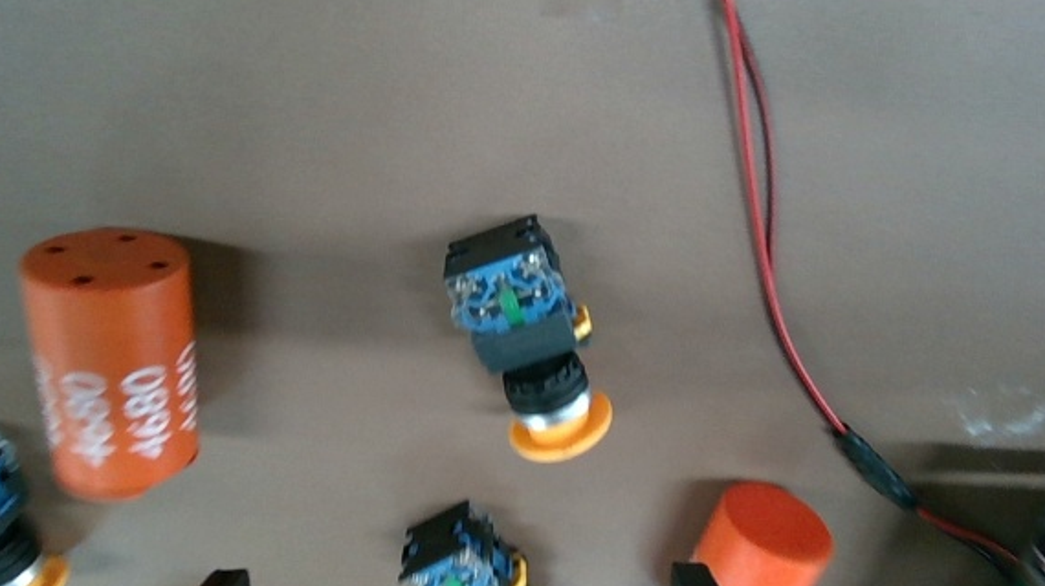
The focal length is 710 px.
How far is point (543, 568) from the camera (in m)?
0.324
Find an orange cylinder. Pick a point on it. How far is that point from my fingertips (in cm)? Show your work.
Where the fingertips would meet: at (465, 582), depth: about 16.4 cm
Orange cylinder: at (107, 292), depth: about 20.5 cm
Ahead = object depth - fingertip depth = 20.5 - 16.4 = 4.1 cm
Right of the fingertips: about -10.7 cm
Down from the fingertips: about -6.9 cm
Straight-line distance = sqrt(ahead^2 + right^2 + down^2) = sqrt(4.1^2 + (-10.7)^2 + (-6.9)^2) = 13.4 cm
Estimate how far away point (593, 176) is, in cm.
23.6
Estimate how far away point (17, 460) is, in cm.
28.3
